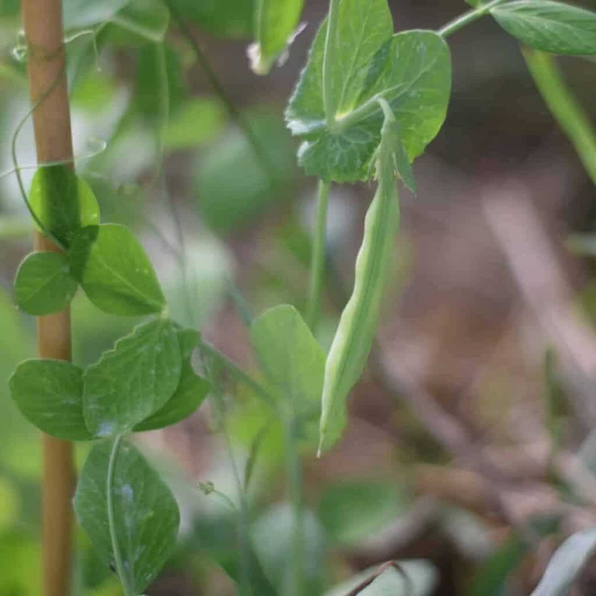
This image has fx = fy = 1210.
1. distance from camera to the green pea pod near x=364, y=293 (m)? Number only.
0.273
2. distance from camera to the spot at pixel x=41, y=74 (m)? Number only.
0.297
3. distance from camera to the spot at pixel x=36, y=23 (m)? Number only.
0.297
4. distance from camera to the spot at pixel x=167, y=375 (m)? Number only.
0.293
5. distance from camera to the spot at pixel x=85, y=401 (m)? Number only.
0.292
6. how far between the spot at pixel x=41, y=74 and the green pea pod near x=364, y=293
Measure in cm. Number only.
9.8
